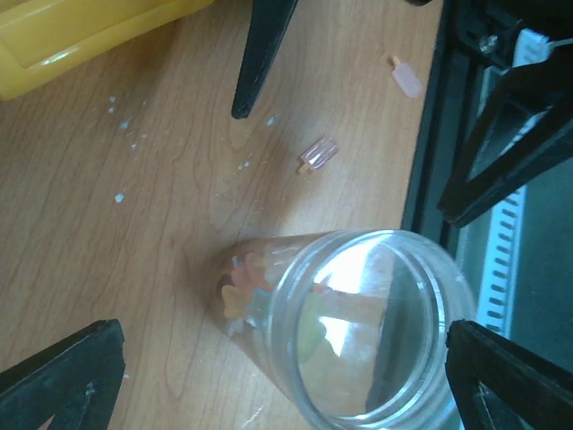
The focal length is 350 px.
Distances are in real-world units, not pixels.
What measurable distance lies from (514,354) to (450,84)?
0.280 m

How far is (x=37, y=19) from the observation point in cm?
14.4

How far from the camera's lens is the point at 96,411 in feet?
0.273

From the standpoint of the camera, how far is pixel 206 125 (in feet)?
0.698

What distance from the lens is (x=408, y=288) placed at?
11.6 centimetres

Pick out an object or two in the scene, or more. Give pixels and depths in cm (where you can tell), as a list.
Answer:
- jar [358, 331]
- black frame rail [430, 134]: 28.5 cm

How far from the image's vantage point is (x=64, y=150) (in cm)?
18.3

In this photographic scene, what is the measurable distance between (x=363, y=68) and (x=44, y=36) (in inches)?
7.88

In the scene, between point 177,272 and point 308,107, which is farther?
point 308,107

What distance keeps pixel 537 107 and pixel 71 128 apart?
22.4 cm

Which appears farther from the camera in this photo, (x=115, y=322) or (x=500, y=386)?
(x=115, y=322)

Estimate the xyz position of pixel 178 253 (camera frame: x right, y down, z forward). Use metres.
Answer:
(-0.060, 0.021, 0.200)

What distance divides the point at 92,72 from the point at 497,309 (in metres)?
0.341

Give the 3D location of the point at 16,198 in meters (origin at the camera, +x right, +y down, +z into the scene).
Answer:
(-0.134, -0.009, 0.174)

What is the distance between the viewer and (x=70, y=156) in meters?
0.184

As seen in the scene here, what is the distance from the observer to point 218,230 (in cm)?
21.0

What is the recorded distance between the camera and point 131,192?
0.636ft

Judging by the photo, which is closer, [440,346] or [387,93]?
[440,346]
